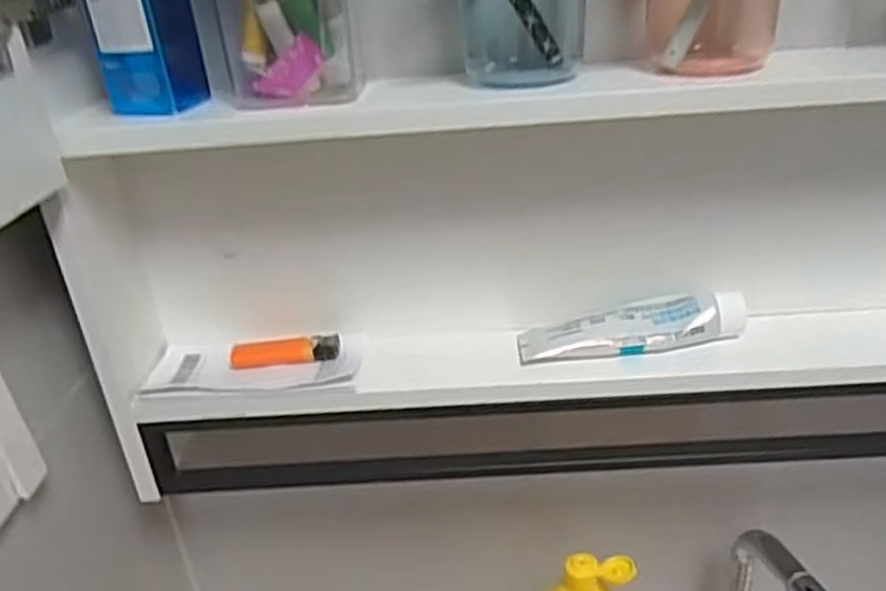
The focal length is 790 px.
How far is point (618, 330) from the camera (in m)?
0.566
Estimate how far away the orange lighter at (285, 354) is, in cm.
59.9
